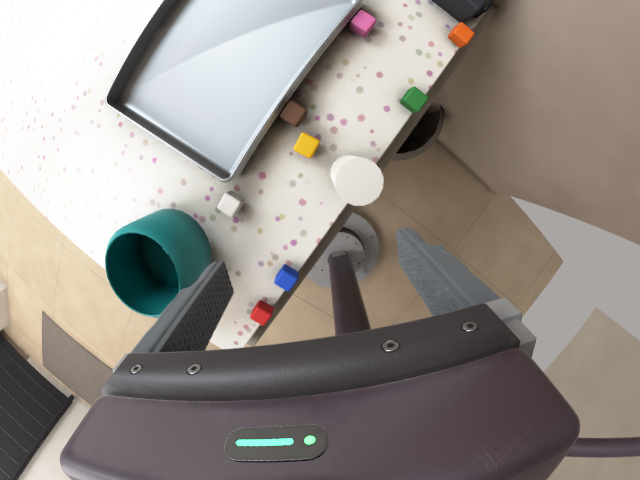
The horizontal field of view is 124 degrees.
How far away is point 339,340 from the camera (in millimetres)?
71

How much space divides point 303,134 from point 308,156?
23 millimetres

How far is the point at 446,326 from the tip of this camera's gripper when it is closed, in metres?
0.124

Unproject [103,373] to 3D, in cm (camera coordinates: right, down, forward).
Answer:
(-155.8, 96.0, 156.8)

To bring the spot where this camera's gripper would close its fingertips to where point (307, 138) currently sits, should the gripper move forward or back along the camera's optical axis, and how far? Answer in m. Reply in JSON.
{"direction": "forward", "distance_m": 0.103}

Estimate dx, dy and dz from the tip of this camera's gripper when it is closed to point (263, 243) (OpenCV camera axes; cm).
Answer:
(-6.2, -1.0, 15.9)

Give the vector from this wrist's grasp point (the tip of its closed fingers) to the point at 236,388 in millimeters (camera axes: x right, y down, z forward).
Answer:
(-14, 19, -126)

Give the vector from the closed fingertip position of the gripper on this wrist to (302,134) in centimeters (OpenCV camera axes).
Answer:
(-1.3, -12.2, 10.2)

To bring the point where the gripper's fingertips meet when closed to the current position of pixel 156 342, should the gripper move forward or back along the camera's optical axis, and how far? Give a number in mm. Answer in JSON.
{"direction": "back", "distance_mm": 85}

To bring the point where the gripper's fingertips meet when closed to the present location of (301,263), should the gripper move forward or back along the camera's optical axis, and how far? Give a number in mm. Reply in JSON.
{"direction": "forward", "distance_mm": 167}

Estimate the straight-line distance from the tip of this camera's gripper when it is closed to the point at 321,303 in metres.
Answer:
1.233

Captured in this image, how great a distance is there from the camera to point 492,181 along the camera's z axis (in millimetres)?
1100

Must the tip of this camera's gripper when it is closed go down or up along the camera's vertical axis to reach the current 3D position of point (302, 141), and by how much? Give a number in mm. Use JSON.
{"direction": "up", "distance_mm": 115}

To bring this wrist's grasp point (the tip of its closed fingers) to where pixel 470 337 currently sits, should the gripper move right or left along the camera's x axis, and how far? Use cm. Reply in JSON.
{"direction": "right", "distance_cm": 4.1}

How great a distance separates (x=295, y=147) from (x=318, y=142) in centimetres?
2.4

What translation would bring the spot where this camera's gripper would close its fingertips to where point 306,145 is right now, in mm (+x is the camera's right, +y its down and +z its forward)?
(-8, -111, 105)

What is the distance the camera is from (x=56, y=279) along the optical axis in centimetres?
135.3

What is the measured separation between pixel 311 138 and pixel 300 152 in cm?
1.8

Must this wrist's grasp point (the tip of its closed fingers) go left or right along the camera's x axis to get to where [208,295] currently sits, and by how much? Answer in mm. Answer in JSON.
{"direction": "left", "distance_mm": 55}

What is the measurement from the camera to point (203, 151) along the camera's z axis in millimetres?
307
